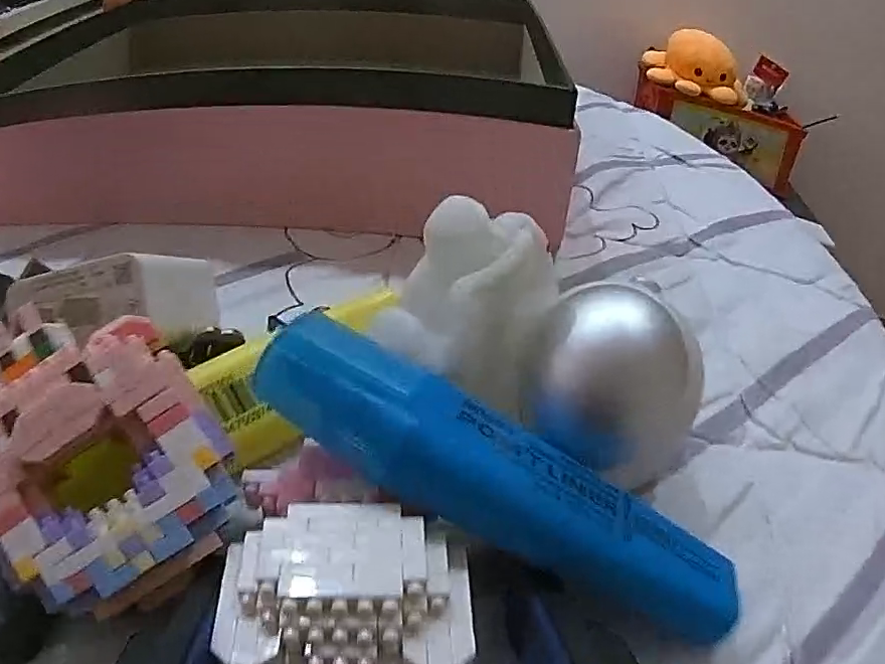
Depth estimate for the orange plush, please.
=> 87.8 centimeters
Would the blue highlighter go between two walls 1 centimeter apart?
=> nope
Depth to the blue highlighter, please.
=> 10.1 centimeters
